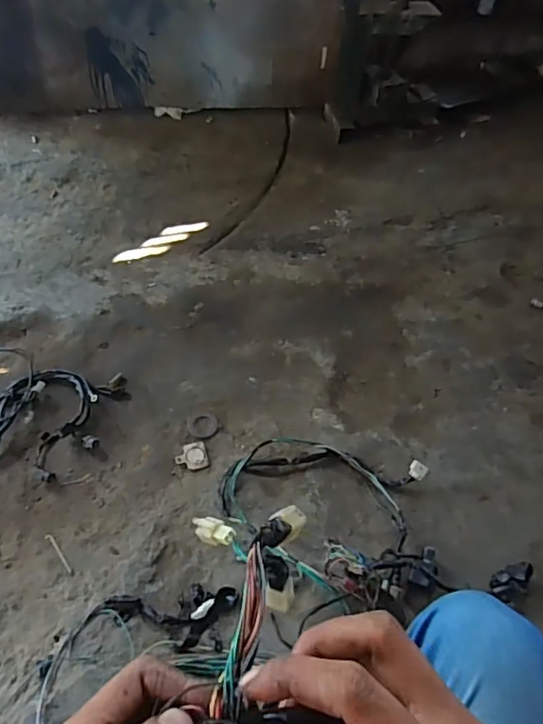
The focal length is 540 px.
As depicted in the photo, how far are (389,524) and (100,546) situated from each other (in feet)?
1.484

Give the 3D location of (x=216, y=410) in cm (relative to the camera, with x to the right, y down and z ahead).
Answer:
(-10.2, 8.9, 100.9)

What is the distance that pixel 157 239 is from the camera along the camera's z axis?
51.19 inches

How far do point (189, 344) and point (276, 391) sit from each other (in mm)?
211

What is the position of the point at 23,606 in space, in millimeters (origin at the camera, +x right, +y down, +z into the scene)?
(-357, 351, 783)

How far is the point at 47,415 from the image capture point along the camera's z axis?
987 millimetres

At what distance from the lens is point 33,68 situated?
59.25 inches

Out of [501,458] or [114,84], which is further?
[114,84]

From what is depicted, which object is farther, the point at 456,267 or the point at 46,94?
the point at 46,94

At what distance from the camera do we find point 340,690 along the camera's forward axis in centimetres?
21.6

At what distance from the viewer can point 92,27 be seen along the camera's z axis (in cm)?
145.9

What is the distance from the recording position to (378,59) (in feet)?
4.976

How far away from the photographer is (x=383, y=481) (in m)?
0.916

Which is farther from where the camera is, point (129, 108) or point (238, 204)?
point (129, 108)

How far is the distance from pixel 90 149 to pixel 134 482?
1.049 m

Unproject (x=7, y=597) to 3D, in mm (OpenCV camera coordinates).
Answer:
(-382, 339, 786)

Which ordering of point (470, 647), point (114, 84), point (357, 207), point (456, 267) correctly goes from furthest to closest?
point (114, 84), point (357, 207), point (456, 267), point (470, 647)

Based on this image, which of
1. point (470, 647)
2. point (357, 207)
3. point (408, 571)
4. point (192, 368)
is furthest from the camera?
point (357, 207)

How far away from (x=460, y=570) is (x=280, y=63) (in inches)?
57.47

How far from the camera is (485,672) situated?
0.420m

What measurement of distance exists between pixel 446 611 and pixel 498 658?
0.053 m

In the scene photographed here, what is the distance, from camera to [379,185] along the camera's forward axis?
4.900ft

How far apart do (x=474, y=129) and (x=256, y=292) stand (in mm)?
1008
